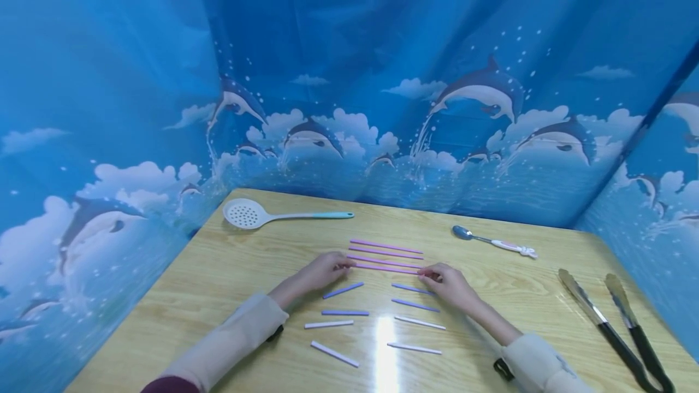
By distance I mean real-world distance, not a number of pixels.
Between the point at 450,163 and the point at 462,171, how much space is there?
3.9 cm

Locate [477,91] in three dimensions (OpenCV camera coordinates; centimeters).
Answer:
(25.1, -23.0, 51.0)

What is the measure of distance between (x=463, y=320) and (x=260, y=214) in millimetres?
518

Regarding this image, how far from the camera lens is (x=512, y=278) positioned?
558 mm

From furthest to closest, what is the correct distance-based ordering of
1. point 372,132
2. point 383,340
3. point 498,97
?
point 372,132
point 498,97
point 383,340

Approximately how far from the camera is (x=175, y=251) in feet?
1.858

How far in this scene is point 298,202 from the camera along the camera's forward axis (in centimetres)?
72.5

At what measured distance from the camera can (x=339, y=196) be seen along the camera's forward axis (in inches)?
29.10

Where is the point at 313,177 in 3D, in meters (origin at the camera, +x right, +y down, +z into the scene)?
(-0.102, -0.060, 0.730)

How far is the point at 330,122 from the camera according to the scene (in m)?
0.624

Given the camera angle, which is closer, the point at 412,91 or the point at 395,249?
the point at 412,91

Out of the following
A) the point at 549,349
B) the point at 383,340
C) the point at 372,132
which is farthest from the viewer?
the point at 372,132

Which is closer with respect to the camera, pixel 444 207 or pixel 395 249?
pixel 395 249

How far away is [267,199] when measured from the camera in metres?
0.733

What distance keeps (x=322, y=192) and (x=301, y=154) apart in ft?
0.442

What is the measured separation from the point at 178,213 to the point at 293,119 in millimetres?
346

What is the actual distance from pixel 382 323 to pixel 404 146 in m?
0.423

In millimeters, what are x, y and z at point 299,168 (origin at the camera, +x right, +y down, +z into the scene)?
(-140, -88, 716)

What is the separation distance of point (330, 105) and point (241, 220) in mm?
371

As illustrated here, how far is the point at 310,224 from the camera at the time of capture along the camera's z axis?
25.87 inches

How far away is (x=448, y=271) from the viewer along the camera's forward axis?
47.8 cm

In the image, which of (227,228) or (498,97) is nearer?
(498,97)

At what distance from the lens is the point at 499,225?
0.671m
